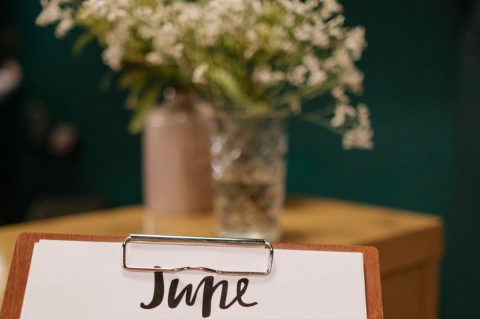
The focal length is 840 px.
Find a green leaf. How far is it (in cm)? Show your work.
Position in the image: (143, 108)
Opposite edges: (131, 132), (156, 85)
Size in the image = sqrt((156 - 131)^2 + (132 - 85)^2) = 53 px
True size ≈ 6.5 cm
Depth = focal length * true size / size in the image = 840 * 6.5 / 53 = 103.0 cm
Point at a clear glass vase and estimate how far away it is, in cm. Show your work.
Position in the image: (249, 174)
Opposite edges: (247, 117), (250, 237)
Size in the image = sqrt((250 - 247)^2 + (237 - 117)^2) = 120 px
True size ≈ 12.9 cm
Depth = focal length * true size / size in the image = 840 * 12.9 / 120 = 90.3 cm
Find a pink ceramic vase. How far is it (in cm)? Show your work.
Position in the image: (177, 157)
Opposite edges: (175, 213), (178, 93)
Size in the image = sqrt((178 - 175)^2 + (213 - 93)^2) = 120 px
True size ≈ 14.9 cm
Depth = focal length * true size / size in the image = 840 * 14.9 / 120 = 104.3 cm
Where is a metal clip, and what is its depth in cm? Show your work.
Position in the image: (198, 243)
Opposite edges: (122, 248), (273, 255)
Size in the image = sqrt((273 - 122)^2 + (255 - 248)^2) = 151 px
True size ≈ 11.7 cm
Depth = focal length * true size / size in the image = 840 * 11.7 / 151 = 65.1 cm
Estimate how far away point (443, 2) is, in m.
1.27
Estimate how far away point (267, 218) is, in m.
0.90
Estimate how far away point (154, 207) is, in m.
1.06
